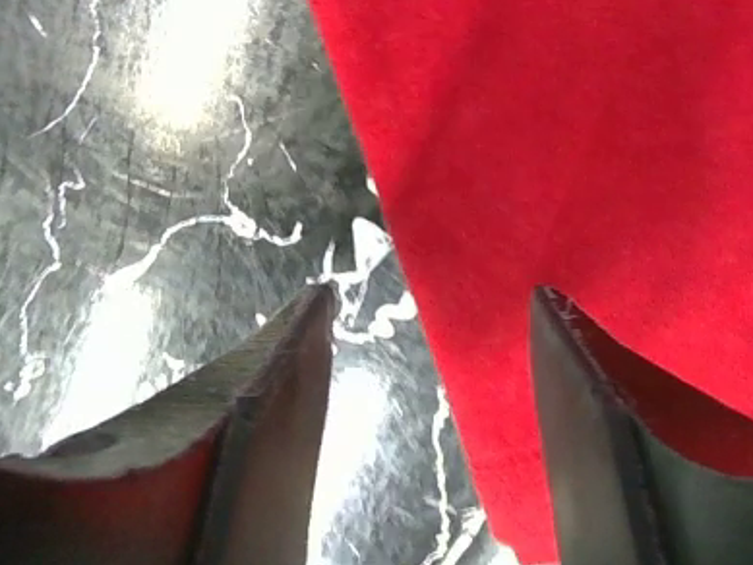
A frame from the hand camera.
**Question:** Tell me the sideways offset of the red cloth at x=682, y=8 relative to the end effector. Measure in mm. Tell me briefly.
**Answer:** For the red cloth at x=682, y=8: 42 millimeters to the right.

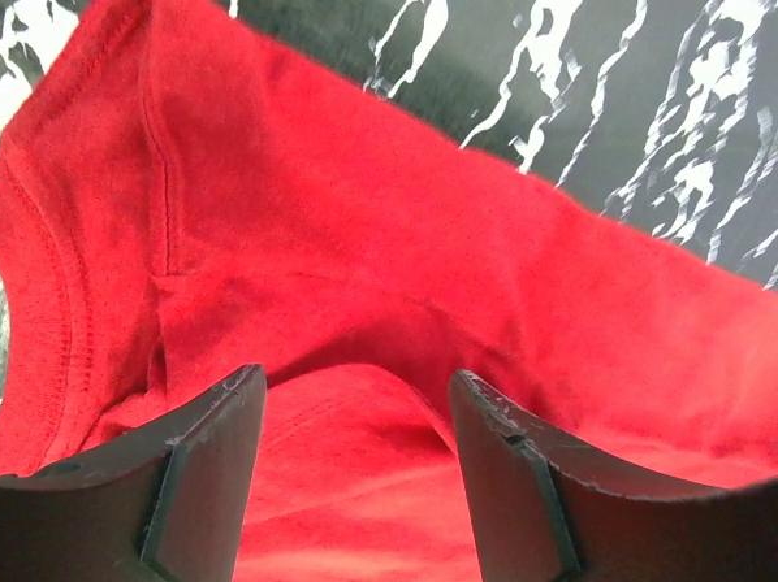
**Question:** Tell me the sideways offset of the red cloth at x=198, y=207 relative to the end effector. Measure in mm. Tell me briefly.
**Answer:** For the red cloth at x=198, y=207: 52 millimeters to the left.

